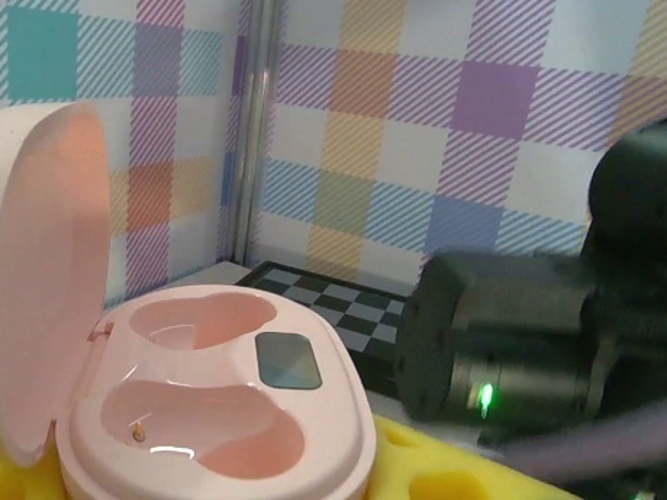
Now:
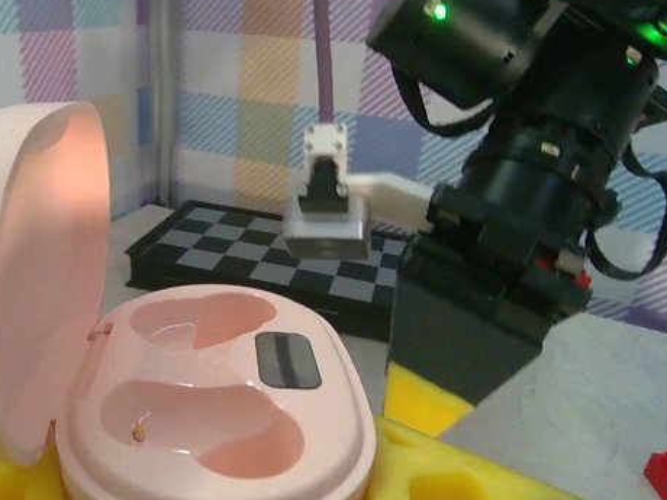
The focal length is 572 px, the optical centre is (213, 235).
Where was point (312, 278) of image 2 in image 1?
[385, 348]
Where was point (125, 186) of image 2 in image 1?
[204, 242]
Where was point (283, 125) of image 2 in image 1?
[361, 198]
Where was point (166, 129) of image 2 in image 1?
[247, 192]
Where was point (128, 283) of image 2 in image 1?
hidden
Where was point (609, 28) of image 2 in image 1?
out of view
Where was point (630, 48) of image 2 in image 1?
out of view
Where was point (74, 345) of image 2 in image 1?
on the gripper
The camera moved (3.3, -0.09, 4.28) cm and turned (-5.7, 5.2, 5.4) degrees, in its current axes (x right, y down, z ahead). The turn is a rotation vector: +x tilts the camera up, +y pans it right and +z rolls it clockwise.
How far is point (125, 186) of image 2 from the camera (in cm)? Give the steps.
Match in image 1: (204, 242)
Lens distortion: small
Corrected for the turn = (204, 242) rotated by (5.7, -5.2, -5.4) degrees = (150, 188)
Parallax in x = 150 − 125 = 25 px
Pixels from centre = 150 − 213 = -63 px
Depth = (focal length × move right − pixels from centre × move ahead) ÷ parallax = (572 × 3.3 − (-63) × 4.28) ÷ 25 = (1887.6 − (-269.64)) ÷ 25 = 2157.24 ÷ 25 = 86.3 cm
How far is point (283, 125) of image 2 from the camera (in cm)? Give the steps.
Match in image 1: (361, 198)
Lens distortion: small
Corrected for the turn = (361, 198) rotated by (5.7, -5.2, -5.4) degrees = (302, 130)
Parallax in x = 302 − 283 = 19 px
Pixels from centre = 302 − 213 = 89 px
Depth = (focal length × move right − pixels from centre × move ahead) ÷ parallax = (572 × 3.3 − 89 × 4.28) ÷ 19 = (1887.6 − 380.92) ÷ 19 = 1506.68 ÷ 19 = 79.3 cm
